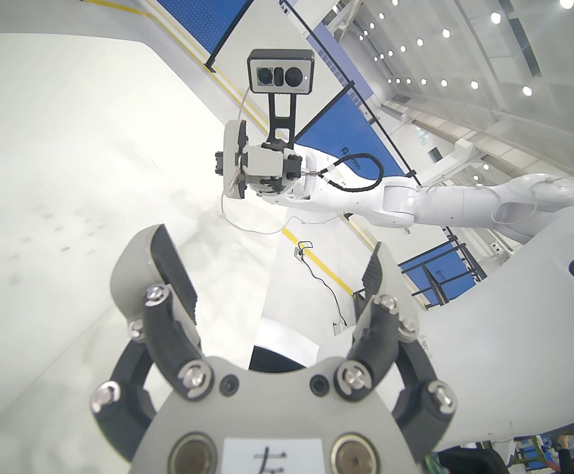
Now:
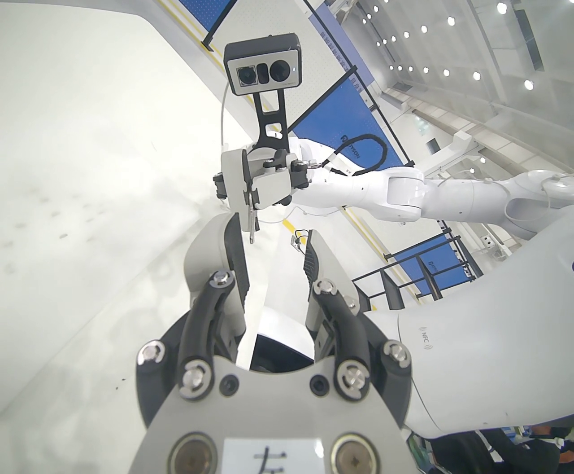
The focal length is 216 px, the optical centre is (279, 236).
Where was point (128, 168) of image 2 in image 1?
[129, 185]
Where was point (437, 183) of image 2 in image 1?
[428, 191]
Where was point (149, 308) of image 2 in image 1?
hidden
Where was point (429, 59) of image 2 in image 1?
[427, 71]
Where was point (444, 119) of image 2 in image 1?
[445, 128]
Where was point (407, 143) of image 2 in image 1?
[408, 153]
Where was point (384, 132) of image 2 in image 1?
[384, 143]
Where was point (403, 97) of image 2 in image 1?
[403, 108]
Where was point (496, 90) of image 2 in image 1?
[494, 98]
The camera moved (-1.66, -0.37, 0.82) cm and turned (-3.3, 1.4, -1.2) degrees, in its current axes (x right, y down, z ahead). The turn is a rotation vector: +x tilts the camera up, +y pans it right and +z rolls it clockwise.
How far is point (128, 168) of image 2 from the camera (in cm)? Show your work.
In image 1: (129, 185)
Lens distortion: small
Corrected for the turn = (129, 185) rotated by (3.3, -1.4, 1.2) degrees = (120, 167)
Shift in x = 120 − 128 = -8 px, too small to triangulate
Depth by eye ≈ 29.0 cm
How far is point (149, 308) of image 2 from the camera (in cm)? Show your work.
In image 1: hidden, so can't triangulate
Depth by eye ≈ 23.8 cm
